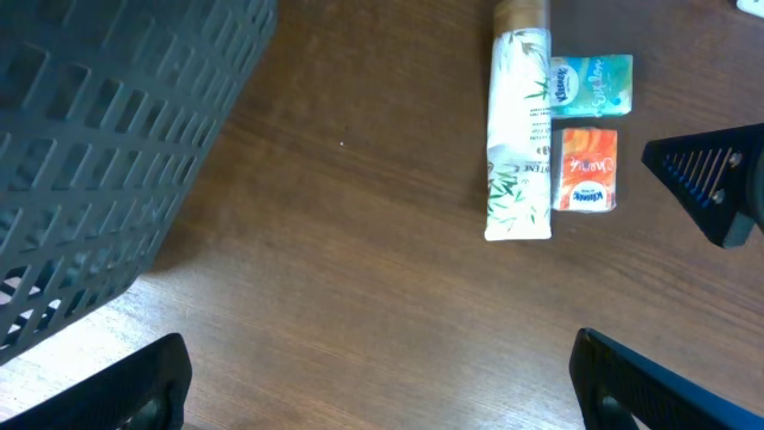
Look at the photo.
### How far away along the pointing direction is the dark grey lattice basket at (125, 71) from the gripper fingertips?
About 14.1 cm.

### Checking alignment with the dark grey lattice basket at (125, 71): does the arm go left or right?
Left.

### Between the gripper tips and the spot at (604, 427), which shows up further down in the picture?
The spot at (604, 427).

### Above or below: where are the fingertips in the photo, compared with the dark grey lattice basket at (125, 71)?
Below.

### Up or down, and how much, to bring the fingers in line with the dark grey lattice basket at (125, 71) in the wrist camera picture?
5.2 cm up.

